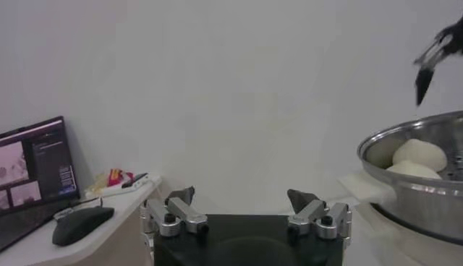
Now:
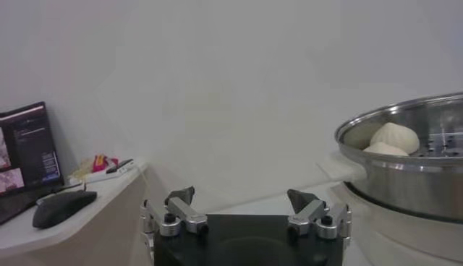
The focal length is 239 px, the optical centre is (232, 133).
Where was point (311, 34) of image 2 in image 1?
[327, 48]
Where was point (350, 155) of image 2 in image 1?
[375, 174]
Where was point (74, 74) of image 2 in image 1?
[92, 89]
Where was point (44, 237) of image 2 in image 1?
[64, 255]
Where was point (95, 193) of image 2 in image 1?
[112, 209]
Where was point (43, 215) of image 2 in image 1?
[62, 232]
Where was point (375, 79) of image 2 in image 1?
[394, 92]
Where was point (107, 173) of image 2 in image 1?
[123, 187]
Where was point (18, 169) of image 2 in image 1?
[36, 182]
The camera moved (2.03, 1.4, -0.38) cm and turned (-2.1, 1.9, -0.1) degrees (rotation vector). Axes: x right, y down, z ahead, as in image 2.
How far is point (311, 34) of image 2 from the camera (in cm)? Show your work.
In image 1: (327, 48)
Lens distortion: small
With the camera's turn undone = (327, 48) rotated by (2.1, -1.9, 0.1) degrees = (319, 39)
Shift in x = 319 - 311 = 8 px, too small to triangulate
Depth by eye ≈ 60.3 cm
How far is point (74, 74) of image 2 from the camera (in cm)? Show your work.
In image 1: (92, 89)
Lens distortion: small
With the camera's turn undone = (92, 89) rotated by (2.1, -1.9, 0.1) degrees = (80, 79)
Shift in x = 80 - 74 = 6 px, too small to triangulate
Depth by eye ≈ 66.0 cm
